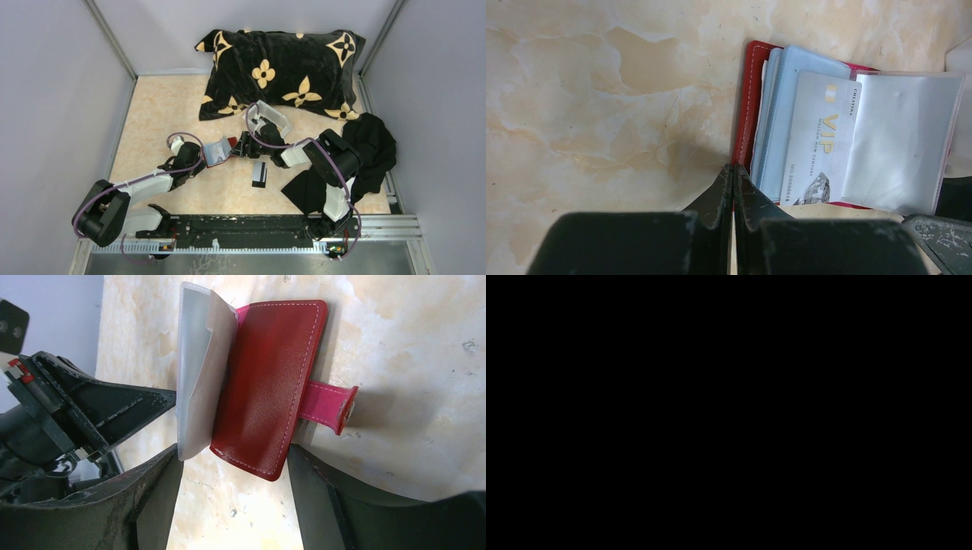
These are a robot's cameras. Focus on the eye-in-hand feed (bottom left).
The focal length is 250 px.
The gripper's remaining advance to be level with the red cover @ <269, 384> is 2.9cm.
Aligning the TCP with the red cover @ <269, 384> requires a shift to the right.
